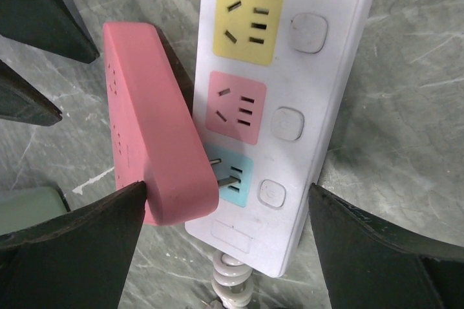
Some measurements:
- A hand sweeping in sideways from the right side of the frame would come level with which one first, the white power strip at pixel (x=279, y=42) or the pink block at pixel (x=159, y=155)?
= the white power strip
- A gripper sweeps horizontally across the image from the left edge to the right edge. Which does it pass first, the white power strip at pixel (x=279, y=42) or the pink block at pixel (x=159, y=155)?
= the pink block
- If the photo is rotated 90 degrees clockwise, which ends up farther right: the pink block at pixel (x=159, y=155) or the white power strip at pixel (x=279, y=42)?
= the white power strip
